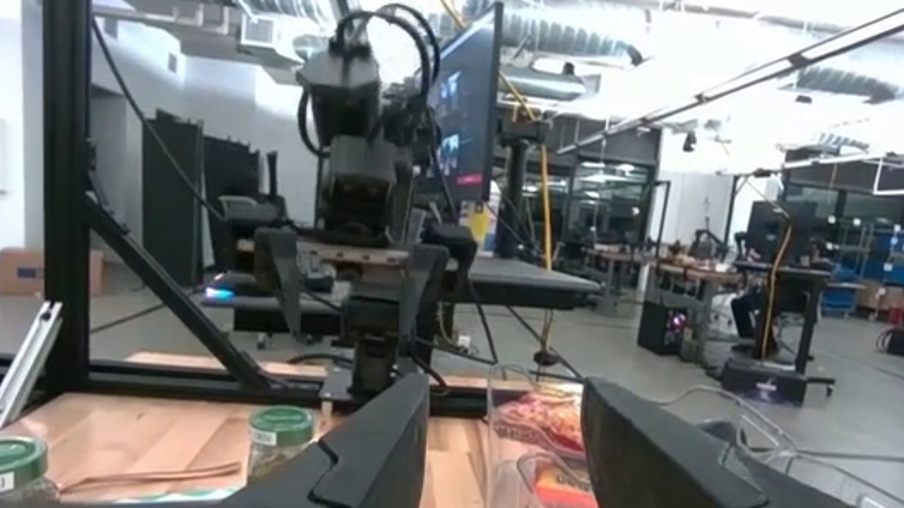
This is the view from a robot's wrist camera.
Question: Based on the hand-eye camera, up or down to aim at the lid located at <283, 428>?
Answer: Down

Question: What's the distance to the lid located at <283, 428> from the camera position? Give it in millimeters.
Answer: 366 millimetres

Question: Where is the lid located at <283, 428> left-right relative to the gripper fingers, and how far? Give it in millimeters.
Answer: 128 millimetres left

